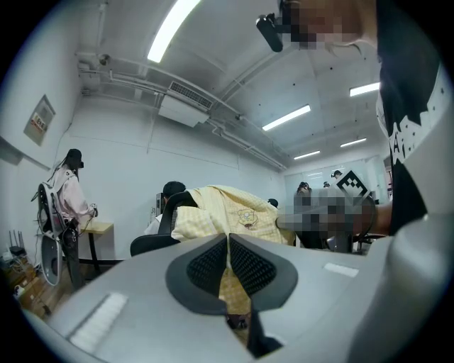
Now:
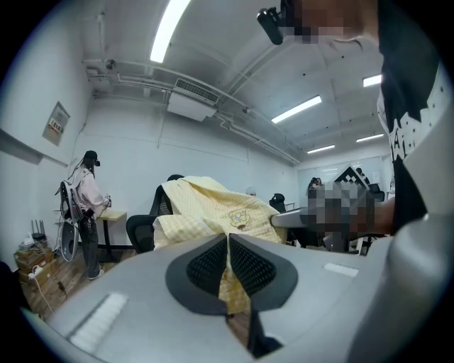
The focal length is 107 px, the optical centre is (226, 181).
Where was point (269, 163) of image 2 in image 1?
[258, 169]
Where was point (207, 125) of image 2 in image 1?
[198, 131]
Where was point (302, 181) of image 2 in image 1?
[289, 186]
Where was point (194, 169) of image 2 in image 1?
[184, 175]
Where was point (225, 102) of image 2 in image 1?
[218, 109]
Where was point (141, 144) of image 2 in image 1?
[129, 148]
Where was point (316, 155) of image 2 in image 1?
[302, 161]
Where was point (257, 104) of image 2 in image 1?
[248, 112]
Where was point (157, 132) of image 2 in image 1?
[146, 136]
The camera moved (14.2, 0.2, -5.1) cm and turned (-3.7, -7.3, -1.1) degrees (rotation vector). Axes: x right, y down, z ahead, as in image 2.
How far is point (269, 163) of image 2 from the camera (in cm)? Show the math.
Match in image 1: (258, 169)
Lens distortion: small
Without the rotation = (258, 169) rotated by (3.7, 7.3, 1.1) degrees = (274, 162)
Shift in x = 274 - 269 = 5 px, too small to triangulate
Depth by eye: about 430.4 cm
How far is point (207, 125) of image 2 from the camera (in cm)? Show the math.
Match in image 1: (198, 131)
Lens distortion: too large to triangulate
Depth by eye: about 271.8 cm
